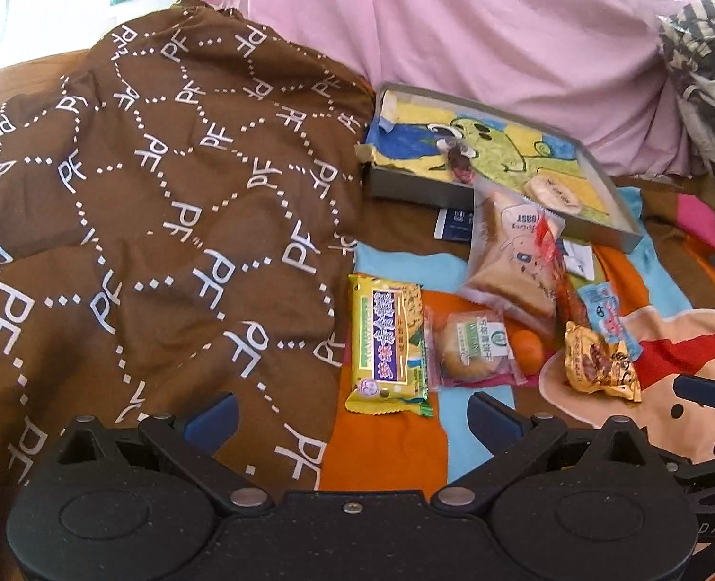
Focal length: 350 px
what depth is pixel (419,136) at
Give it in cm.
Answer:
43.1 cm
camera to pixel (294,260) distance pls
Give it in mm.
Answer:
244 mm
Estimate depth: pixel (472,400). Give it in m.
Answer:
0.133 m
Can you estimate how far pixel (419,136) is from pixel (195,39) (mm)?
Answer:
300 mm
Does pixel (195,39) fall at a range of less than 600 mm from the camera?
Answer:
yes
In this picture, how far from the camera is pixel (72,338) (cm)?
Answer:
13.5 cm
